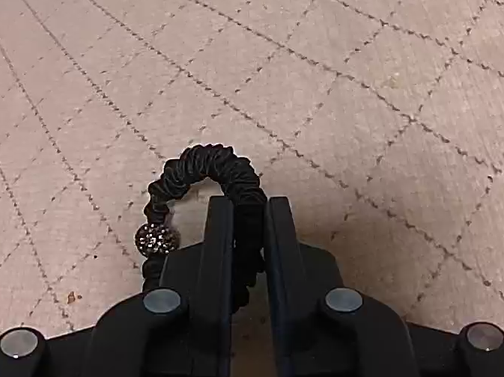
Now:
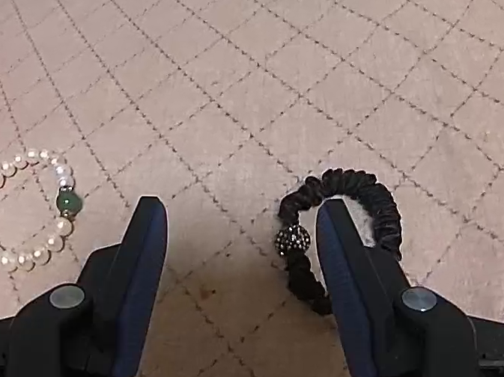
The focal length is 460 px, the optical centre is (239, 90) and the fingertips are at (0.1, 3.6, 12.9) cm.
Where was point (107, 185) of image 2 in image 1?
[6, 195]
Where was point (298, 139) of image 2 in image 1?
[173, 119]
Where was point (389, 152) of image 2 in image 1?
[269, 119]
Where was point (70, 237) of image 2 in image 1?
out of view
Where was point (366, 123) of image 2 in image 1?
[247, 88]
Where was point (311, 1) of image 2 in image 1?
out of view
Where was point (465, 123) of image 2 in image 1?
[365, 68]
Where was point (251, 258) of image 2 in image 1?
[115, 259]
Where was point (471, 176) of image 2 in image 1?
[366, 135]
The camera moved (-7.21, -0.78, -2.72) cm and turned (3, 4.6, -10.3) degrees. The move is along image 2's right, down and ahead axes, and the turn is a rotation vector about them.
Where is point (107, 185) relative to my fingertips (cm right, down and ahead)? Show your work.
In image 1: (6, 195)
Lens distortion: too large to triangulate
Estimated depth ≈ 21.2 cm
Right of the camera ≈ -6.4 cm
Down from the camera ≈ 4.6 cm
Offset = (right, down, depth) − fingertips = (-6.4, 4.6, 21.2) − (0.1, 3.6, 12.9) = (-6.5, 1.0, 8.3) cm
Between the fingers? no
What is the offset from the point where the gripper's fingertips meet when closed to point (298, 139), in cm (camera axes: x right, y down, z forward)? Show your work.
In image 1: (173, 119)
Lens distortion: small
With the camera's turn undone = (173, 119) rotated by (-3, -4.6, 10.3) degrees = (128, 128)
Disparity in x = 128 − 298 = -170 px
Pixels from centre = 128 − 239 = -111 px
Depth = (focal length × move right − pixels from centre × move ahead) / disparity = (460 × (-7.21) − (-111) × (-2.72)) / (-170) = (-3316.6 − 301.92) / (-170) = -3618.52 / (-170) = 21.3 cm
Right of the camera = (x − centre x) × depth / focal length = (298 − 239) × 21.3 / 460 = 2.7 cm
Down from the camera = (y − centre y) × depth / focal length = (139 − 90) × 21.3 / 460 = 2.3 cm
Offset = (right, down, depth) − fingertips = (2.7, 2.3, 21.3) − (0.1, 3.6, 12.9) = (2.6, -1.3, 8.4) cm
Between the fingers? no
